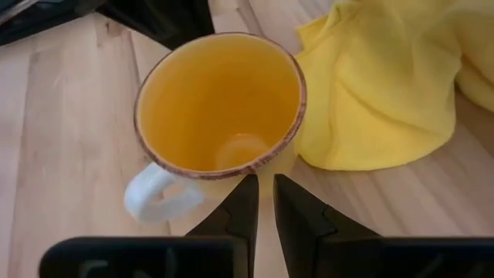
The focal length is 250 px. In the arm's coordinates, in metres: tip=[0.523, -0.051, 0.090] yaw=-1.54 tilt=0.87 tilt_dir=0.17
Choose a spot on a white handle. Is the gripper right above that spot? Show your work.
White handle: pixel (147, 186)
Spot straight below the gripper: (279, 222)
Offset right in the picture ≈ -0.064 m
Offset up in the picture ≈ 0.005 m
Picture right, in the arm's axes = (cos(yaw), sin(yaw)) = (cos(-1.54), sin(-1.54)) = (0.031, -1.000)
Picture up, in the arm's axes = (-sin(yaw), cos(yaw)) = (1.000, 0.031)
Move = offset right × picture right + offset up × picture up = -0.064 × (0.031, -1.000) + 0.005 × (1.000, 0.031) = (0.003, 0.064) m
Target = tip + move = (0.523, -0.051) + (0.003, 0.064) = (0.526, 0.013) m
Length of the move = √(0.003² + 0.064²) = 0.064 m
Lined up (within 0.02 m)? 0.064 ≥ 0.02, so no
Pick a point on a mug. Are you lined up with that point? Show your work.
Mug: pixel (221, 100)
Spot straight below the gripper: (279, 222)
Offset right in the picture ≈ -0.032 m
Offset up in the picture ≈ 0.070 m
Picture right, in the arm's axes = (cos(yaw), sin(yaw)) = (cos(-1.54), sin(-1.54)) = (0.031, -1.000)
Picture up, in the arm's axes = (-sin(yaw), cos(yaw)) = (1.000, 0.031)
Move = offset right × picture right + offset up × picture up = -0.032 × (0.031, -1.000) + 0.070 × (1.000, 0.031) = (0.069, 0.034) m
Target = tip + move = (0.523, -0.051) + (0.069, 0.034) = (0.592, -0.017) m
Length of the move = √(0.069² + 0.034²) = 0.077 m
Lined up (within 0.02 m)? 0.077 ≥ 0.02, so no
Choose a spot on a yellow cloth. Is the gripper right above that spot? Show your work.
Yellow cloth: pixel (390, 51)
Spot straight below the gripper: (279, 222)
Offset right in the picture ≈ 0.104 m
Offset up in the picture ≈ 0.133 m
Picture right, in the arm's axes = (cos(yaw), sin(yaw)) = (cos(-1.54), sin(-1.54)) = (0.031, -1.000)
Picture up, in the arm's axes = (-sin(yaw), cos(yaw)) = (1.000, 0.031)
Move = offset right × picture right + offset up × picture up = 0.104 × (0.031, -1.000) + 0.133 × (1.000, 0.031) = (0.136, -0.100) m
Target = tip + move = (0.523, -0.051) + (0.136, -0.100) = (0.659, -0.151) m
Length of the move = √(0.136² + (-0.100)²) = 0.169 m
Lined up (within 0.02 m)? 0.169 ≥ 0.02, so no
